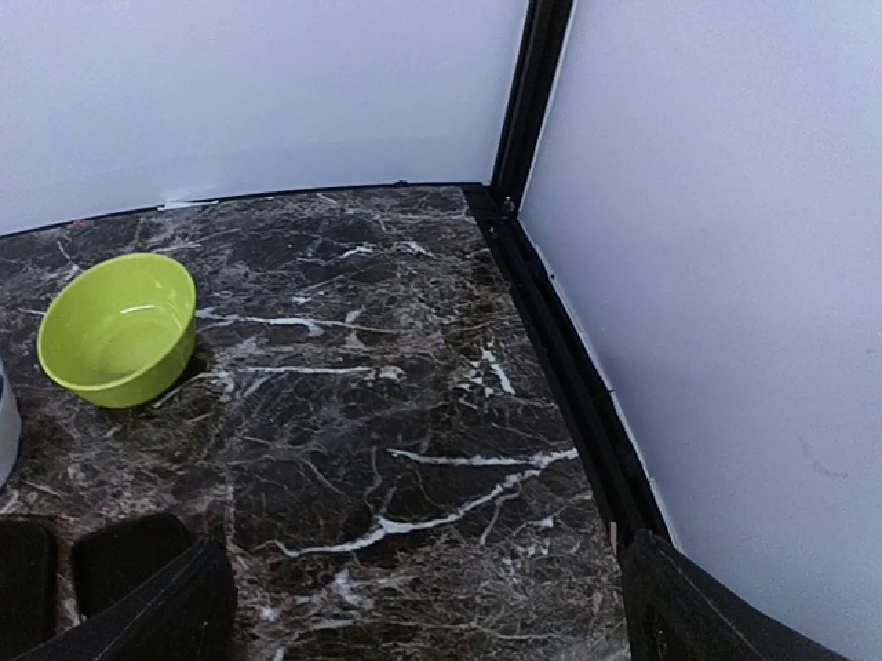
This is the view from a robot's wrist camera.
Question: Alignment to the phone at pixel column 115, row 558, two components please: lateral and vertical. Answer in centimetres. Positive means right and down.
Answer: [-16.9, 10.7]

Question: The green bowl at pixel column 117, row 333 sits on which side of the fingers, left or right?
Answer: left

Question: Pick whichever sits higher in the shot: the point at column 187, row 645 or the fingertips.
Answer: the fingertips

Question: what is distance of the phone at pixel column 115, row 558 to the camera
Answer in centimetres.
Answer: 19.5

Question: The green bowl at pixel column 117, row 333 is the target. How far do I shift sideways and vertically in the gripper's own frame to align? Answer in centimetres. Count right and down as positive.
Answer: [-22.0, 3.7]

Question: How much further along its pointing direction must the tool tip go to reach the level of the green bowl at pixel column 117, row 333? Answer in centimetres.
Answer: 19.3

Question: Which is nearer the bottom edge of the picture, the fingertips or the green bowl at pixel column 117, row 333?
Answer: the fingertips

